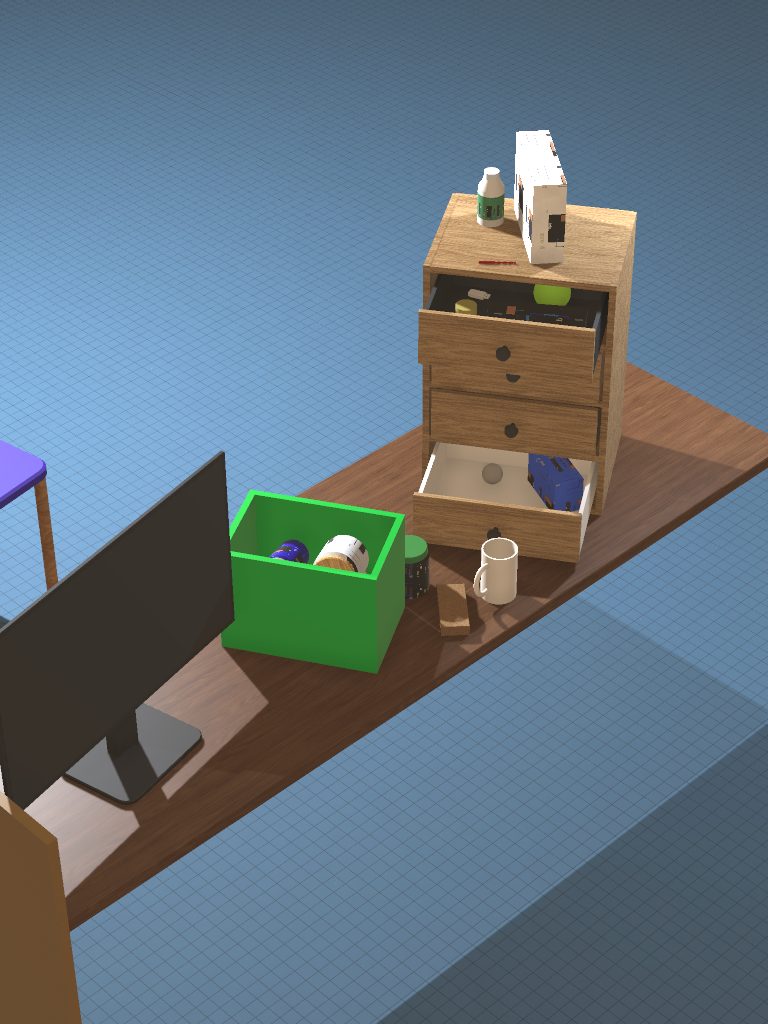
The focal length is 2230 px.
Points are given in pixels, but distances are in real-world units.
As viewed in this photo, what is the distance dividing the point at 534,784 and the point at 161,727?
1.106 meters

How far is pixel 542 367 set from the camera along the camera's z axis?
13.527 feet

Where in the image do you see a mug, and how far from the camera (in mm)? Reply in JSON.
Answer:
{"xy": [497, 571], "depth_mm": 4200}

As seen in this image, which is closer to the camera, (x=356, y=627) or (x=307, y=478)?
(x=356, y=627)

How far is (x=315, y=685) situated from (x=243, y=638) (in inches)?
6.69

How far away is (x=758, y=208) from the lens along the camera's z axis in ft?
22.188

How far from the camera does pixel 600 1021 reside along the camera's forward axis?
167.92 inches

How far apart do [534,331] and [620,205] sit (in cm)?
280.4

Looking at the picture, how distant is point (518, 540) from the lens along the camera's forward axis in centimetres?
432.3

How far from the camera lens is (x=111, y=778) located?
386.1 cm

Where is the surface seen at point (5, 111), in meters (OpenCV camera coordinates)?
(-1.239, -1.311, 7.304)

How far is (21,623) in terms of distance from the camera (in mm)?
3496

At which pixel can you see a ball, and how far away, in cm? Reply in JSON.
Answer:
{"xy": [492, 473], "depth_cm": 450.0}

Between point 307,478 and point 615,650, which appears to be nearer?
point 615,650

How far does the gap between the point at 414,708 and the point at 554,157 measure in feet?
4.510

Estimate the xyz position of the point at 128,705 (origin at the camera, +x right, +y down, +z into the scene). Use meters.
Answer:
(-0.441, 0.334, 3.852)

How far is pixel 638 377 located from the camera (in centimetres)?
486.6

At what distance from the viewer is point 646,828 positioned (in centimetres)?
467.5

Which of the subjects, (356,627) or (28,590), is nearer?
(356,627)
